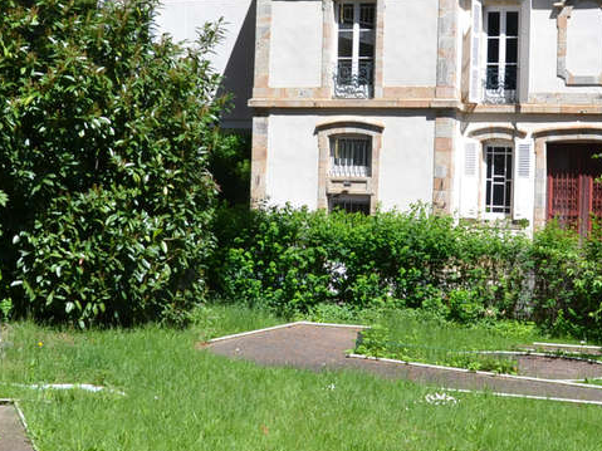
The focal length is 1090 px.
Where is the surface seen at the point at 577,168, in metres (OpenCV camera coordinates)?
(7.11, -1.47, 28.20)

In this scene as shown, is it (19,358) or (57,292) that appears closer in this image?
(19,358)

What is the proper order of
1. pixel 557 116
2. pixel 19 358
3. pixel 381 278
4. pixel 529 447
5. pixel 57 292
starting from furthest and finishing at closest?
pixel 557 116, pixel 381 278, pixel 57 292, pixel 19 358, pixel 529 447

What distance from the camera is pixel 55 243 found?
11.3 meters

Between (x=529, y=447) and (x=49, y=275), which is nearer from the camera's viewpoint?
(x=529, y=447)

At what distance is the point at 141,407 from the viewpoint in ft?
25.8

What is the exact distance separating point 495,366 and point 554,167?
57.6 ft

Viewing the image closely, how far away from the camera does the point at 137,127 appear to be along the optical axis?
37.9ft

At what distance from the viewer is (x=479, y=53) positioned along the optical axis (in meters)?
28.8

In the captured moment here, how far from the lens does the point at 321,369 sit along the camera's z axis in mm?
10806

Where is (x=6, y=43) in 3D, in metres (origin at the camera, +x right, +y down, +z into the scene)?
(-2.92, -1.81, 10.69)

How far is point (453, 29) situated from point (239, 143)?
23.0 ft

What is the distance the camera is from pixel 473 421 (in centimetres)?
836

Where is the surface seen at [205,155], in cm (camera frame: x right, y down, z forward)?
(-111, -82, 1263)

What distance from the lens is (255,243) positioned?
1623cm

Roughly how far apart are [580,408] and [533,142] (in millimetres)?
19290

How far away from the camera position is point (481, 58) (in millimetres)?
28863

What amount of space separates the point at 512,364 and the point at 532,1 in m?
18.4

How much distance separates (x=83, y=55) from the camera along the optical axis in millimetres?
10964

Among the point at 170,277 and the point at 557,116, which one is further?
the point at 557,116

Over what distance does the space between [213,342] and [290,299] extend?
3841 mm

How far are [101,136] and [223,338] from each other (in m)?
2.87

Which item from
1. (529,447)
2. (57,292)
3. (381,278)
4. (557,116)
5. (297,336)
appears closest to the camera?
(529,447)
